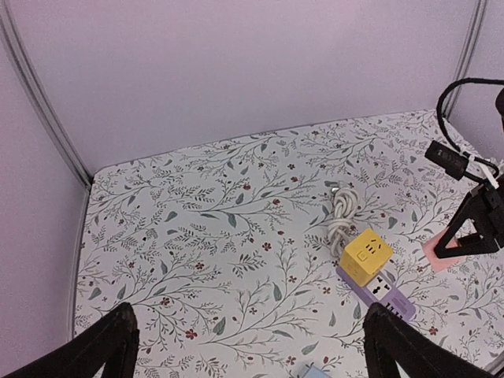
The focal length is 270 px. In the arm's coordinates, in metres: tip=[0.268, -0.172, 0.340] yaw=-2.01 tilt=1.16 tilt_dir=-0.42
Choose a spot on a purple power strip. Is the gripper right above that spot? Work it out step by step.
Purple power strip: at (380, 290)
Spot straight below the gripper: (259, 366)
Offset right in the image ≈ 0.200 m
Offset up in the image ≈ 0.101 m
Image right, in the arm's axes = (cos(yaw), sin(yaw)) = (cos(-2.01), sin(-2.01)) = (-0.425, -0.905)
Image up, in the arm's axes = (-sin(yaw), cos(yaw)) = (0.905, -0.425)
Move = offset right × image right + offset up × image up = 0.200 × (-0.425, -0.905) + 0.101 × (0.905, -0.425) = (0.006, -0.224) m
New position = tip + move = (0.268, -0.172) + (0.006, -0.224) = (0.274, -0.396) m
Distance to move = √(0.006² + (-0.224)²) = 0.224 m
Lined up (within 0.02 m)? 0.224 ≥ 0.02, so no
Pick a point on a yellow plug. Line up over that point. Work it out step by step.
Yellow plug: at (366, 253)
Spot straight below the gripper: (259, 366)
Offset right in the image ≈ 0.161 m
Offset up in the image ≈ 0.143 m
Image right, in the arm's axes = (cos(yaw), sin(yaw)) = (cos(-2.01), sin(-2.01)) = (-0.425, -0.905)
Image up, in the arm's axes = (-sin(yaw), cos(yaw)) = (0.905, -0.425)
Move = offset right × image right + offset up × image up = 0.161 × (-0.425, -0.905) + 0.143 × (0.905, -0.425) = (0.061, -0.206) m
New position = tip + move = (0.268, -0.172) + (0.061, -0.206) = (0.329, -0.378) m
Distance to move = √(0.061² + (-0.206)²) = 0.215 m
Lined up before moving (within 0.02 m)? 0.215 ≥ 0.02, so no
